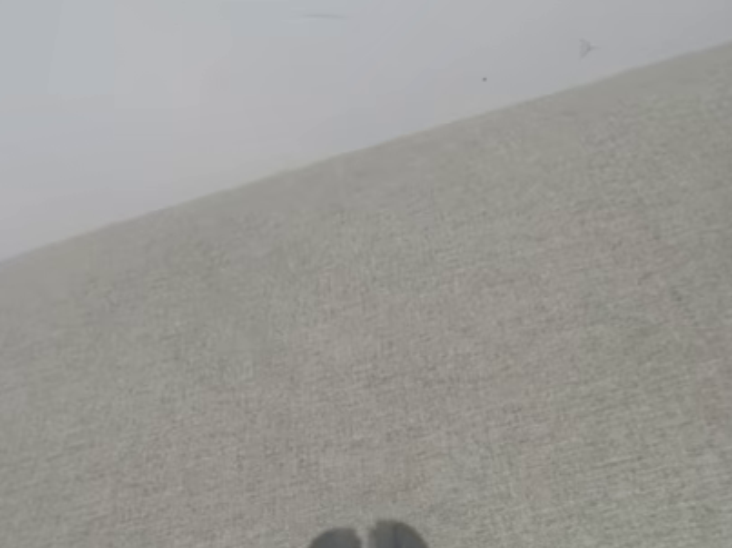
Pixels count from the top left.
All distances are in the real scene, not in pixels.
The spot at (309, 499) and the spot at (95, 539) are 6.2 centimeters apart.
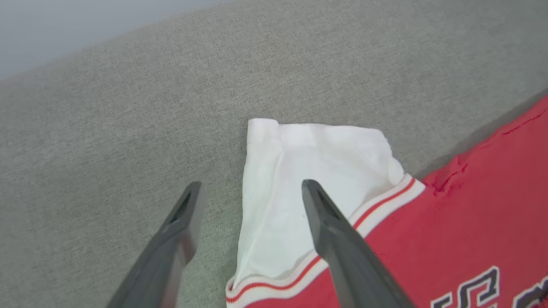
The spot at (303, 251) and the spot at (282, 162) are 7.0 centimeters apart.
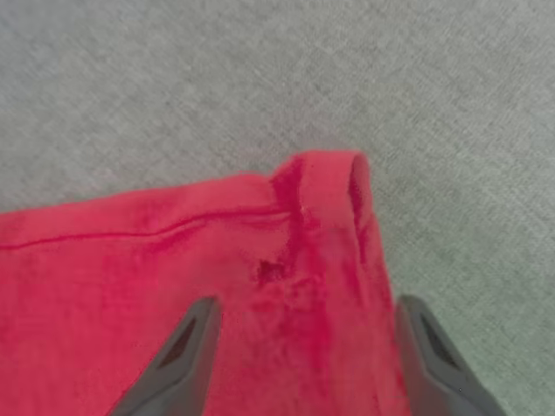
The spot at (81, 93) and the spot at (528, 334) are 15.8 centimeters apart.
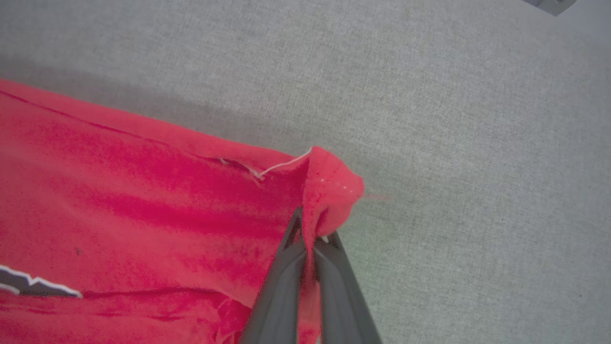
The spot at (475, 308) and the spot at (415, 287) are 4.7 centimeters apart.
